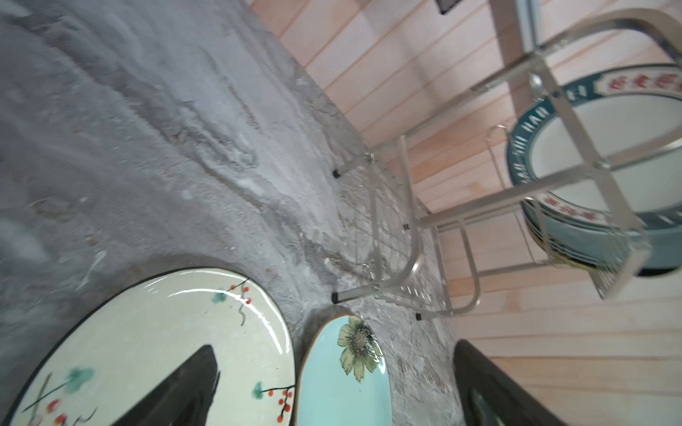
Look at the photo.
depth of the point at <415, 366>	49.2 centimeters
farthest of the point at <129, 368> and the point at <339, 373>	the point at <339, 373>
the point at <254, 236> depth value	29.3 centimeters
the point at <286, 228> z-depth	33.7 centimeters
